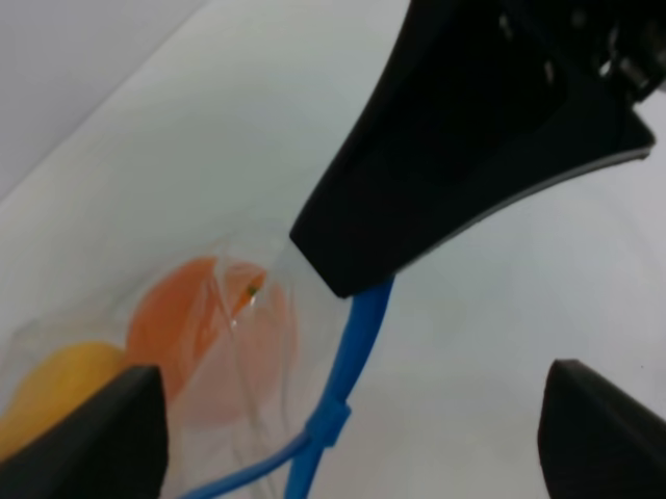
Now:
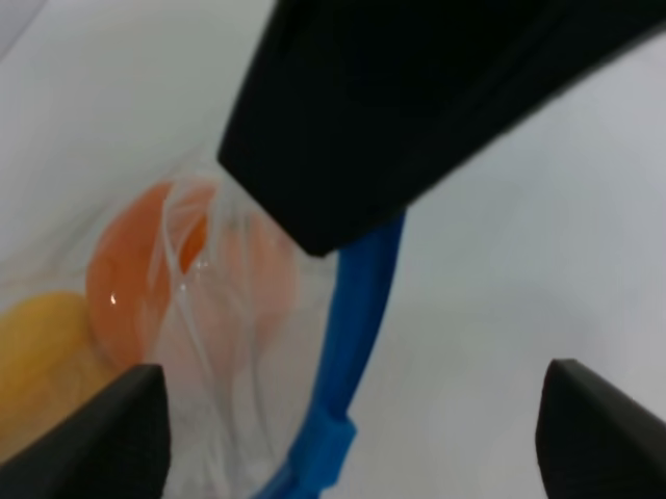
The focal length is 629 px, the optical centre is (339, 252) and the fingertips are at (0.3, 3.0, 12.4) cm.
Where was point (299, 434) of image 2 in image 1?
[314, 412]
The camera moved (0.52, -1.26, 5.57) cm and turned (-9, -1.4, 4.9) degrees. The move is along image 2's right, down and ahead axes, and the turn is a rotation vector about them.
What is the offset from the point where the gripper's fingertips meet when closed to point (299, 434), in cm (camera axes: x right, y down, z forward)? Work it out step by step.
Same point in image 1: (314, 412)
Lens distortion: small
Without the rotation = (314, 412) rotated by (9, 1.4, -4.9) degrees = (339, 311)
Disparity in y = 311 - 434 = -123 px
Pixels from centre = 311 - 252 = 59 px
Depth = (focal length · move down - pixels from centre · move ahead) / disparity = (629 · (-1.26) - 59 · 5.57) / (-123) = (-792.54 - 328.63) / (-123) = -1121.17 / (-123) = 9.1 cm
Right of the camera = (x - centre x) · depth / focal length = (299 - 339) · 9.1 / 629 = -0.6 cm
Down from the camera = (y - centre y) · depth / focal length = (434 - 252) · 9.1 / 629 = 2.6 cm
From the fingertips = (right, down, depth) - fingertips = (-0.6, 2.6, 9.1) - (0.3, 3.0, 12.4) = (-0.9, -0.4, -3.3) cm
Between the fingers? maybe
